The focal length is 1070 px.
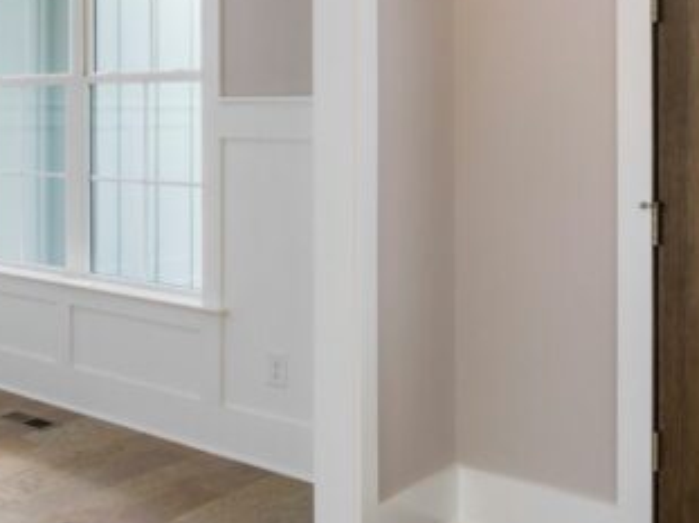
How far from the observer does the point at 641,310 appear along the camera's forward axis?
325cm

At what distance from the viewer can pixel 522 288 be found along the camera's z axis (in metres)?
3.44

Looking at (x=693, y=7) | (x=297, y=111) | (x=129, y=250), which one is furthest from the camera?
(x=129, y=250)

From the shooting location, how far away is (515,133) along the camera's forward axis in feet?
11.1

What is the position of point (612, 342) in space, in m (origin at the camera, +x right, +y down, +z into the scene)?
(0.72, 0.22, 3.31)

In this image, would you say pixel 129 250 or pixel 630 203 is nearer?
pixel 630 203

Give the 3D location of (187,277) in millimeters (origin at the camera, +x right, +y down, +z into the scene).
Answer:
(-672, 67, 4436)

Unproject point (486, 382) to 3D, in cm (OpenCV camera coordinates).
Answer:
(40, 37, 354)

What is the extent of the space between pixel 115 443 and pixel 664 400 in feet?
6.76

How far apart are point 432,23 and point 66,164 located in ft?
6.78

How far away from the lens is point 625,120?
3194mm

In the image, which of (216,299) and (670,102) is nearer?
(670,102)

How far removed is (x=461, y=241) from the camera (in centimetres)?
353

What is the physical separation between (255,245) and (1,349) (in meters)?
1.61

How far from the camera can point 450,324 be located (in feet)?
11.6

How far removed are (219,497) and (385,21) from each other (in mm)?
1726

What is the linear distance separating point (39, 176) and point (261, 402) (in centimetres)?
163

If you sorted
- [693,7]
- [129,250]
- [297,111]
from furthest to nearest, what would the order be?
1. [129,250]
2. [297,111]
3. [693,7]

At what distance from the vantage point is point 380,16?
3.06m

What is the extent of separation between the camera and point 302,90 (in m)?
3.88

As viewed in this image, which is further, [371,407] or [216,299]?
[216,299]

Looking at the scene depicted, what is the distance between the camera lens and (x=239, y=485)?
12.7 feet

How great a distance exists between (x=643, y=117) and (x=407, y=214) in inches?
27.1
